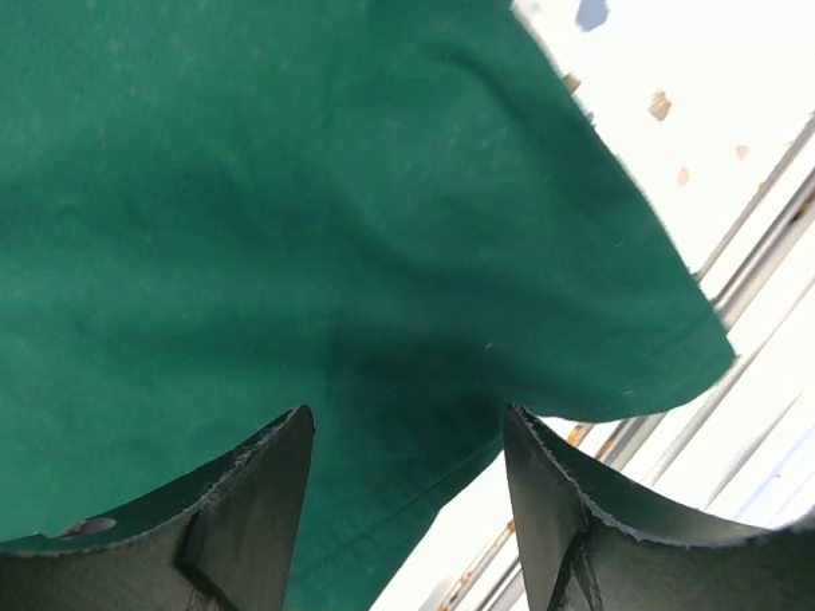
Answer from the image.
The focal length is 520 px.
the green cloth @ (350, 208) lateral side relative to the gripper: Left.
the green cloth @ (350, 208) offset from fingertips along pointing direction: 1.8 inches.
